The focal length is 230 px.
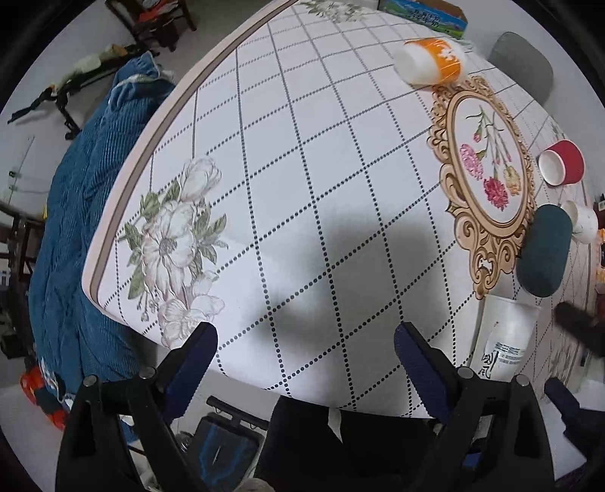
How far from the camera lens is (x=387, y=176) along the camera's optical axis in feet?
0.679

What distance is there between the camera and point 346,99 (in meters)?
0.218

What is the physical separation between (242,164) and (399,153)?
16.0cm

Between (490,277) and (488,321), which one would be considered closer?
(488,321)

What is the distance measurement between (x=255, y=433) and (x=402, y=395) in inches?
38.53

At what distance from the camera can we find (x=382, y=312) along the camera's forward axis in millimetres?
192

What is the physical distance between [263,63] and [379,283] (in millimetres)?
308

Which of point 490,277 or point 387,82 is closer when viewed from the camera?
point 490,277

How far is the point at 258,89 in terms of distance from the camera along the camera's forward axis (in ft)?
0.723

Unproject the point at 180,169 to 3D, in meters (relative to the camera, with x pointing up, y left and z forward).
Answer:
(0.093, 0.132, 0.209)

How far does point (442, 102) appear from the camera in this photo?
22.1 centimetres

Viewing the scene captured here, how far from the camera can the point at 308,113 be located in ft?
0.706

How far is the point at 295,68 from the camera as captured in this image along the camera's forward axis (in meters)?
0.225

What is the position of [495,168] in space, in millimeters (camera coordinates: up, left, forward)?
(117, -251, 211)

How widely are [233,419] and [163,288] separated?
949 millimetres

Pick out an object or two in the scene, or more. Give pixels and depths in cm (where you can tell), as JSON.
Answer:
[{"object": "red cup", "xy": [561, 163]}, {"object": "small white cup", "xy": [582, 220]}, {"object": "floral tablecloth", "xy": [302, 170], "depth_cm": 20.7}, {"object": "orange cup", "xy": [430, 61]}, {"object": "dark teal cup", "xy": [542, 250]}, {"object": "blue quilt", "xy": [75, 227]}]

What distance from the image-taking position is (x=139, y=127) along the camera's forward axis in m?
0.485
